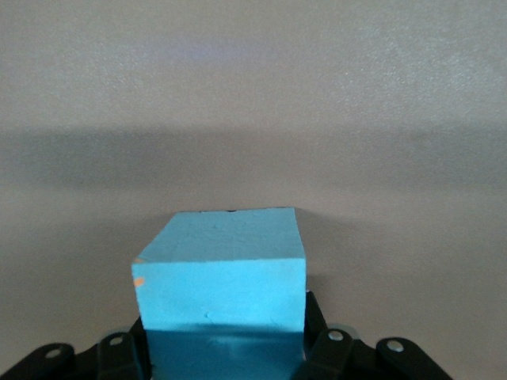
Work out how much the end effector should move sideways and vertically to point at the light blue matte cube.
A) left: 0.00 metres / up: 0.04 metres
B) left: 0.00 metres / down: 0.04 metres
A)
